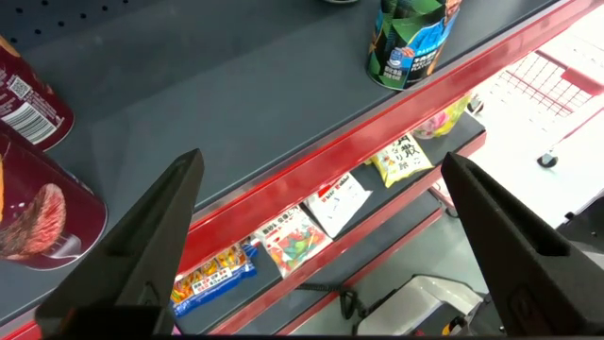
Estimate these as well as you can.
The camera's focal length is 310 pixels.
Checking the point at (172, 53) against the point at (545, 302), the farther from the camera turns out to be the point at (172, 53).
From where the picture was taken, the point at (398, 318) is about 89.3 centimeters away.
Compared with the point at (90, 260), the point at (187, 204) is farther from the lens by 3.4 centimeters.
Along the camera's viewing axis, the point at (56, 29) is 35.1 centimeters out.
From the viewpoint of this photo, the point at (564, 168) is 144.5 centimeters away.
